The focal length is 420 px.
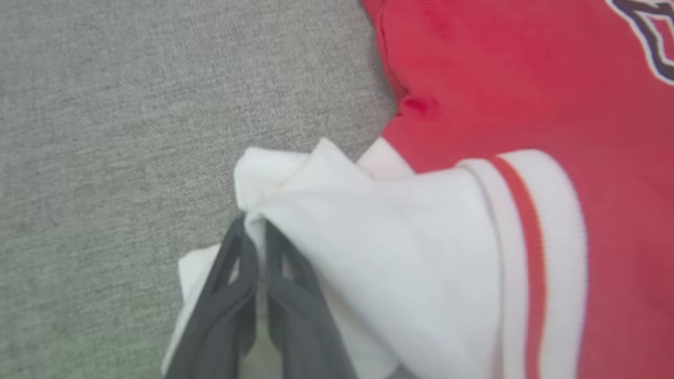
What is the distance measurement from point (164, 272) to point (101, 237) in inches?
0.80

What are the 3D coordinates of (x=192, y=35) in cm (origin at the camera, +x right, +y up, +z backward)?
(-4.9, 5.2, -13.6)

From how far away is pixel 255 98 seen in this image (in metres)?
0.13

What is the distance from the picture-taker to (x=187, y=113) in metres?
0.12

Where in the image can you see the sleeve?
(385, 260)

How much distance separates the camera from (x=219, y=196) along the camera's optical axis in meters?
0.11

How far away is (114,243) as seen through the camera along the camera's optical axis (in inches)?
4.10

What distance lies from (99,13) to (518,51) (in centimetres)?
14.5

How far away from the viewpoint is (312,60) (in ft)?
0.45

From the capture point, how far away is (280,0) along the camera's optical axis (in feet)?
0.48

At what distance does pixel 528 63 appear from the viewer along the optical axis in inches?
5.60

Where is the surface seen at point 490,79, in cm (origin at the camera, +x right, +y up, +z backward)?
(4.8, 3.4, -13.6)

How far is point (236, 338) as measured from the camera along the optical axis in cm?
7.0

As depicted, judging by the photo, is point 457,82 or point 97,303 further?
point 457,82

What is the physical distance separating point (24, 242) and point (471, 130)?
129 mm

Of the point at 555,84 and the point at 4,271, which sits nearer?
the point at 4,271

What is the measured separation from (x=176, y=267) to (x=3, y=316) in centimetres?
4.5
